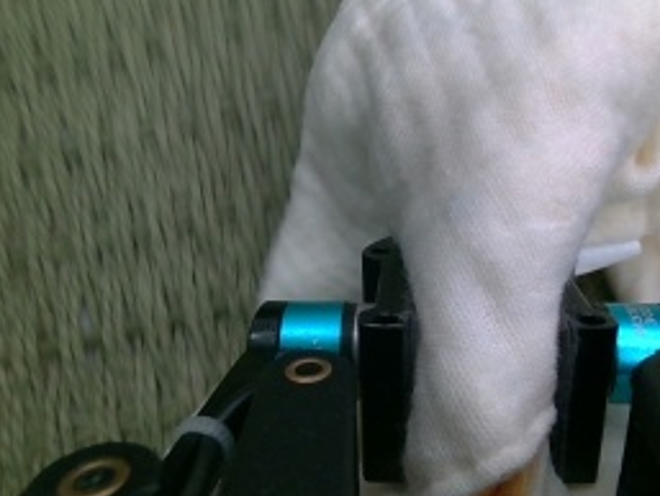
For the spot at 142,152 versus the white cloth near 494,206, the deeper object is the spot at 142,152.
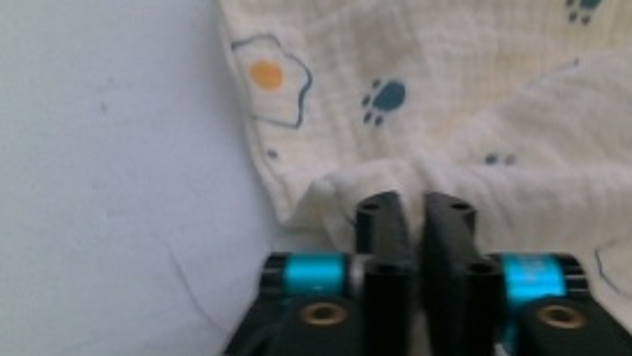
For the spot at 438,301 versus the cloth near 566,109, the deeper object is the cloth near 566,109.
